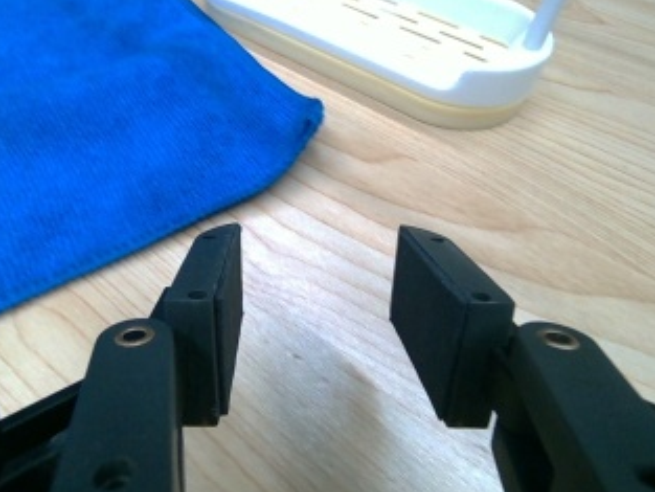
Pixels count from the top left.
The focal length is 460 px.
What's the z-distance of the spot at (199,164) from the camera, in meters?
It's about 0.160 m away.
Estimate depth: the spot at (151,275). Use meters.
Depth: 0.134 m.
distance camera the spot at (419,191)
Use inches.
6.5 in from the camera.
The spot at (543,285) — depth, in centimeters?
I'd estimate 14.7 cm.
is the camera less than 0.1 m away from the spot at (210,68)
Nope.
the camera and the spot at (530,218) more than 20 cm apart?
Nope.
